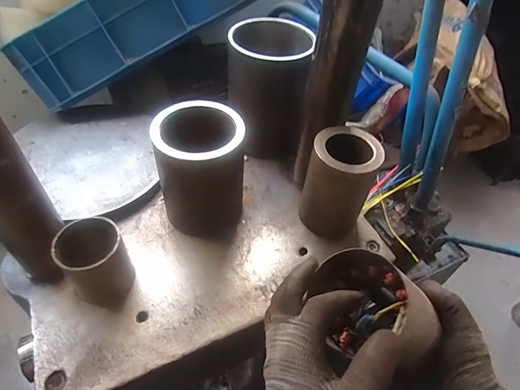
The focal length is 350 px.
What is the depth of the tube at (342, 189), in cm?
49.1
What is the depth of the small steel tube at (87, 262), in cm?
41.8
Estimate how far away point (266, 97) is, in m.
0.52
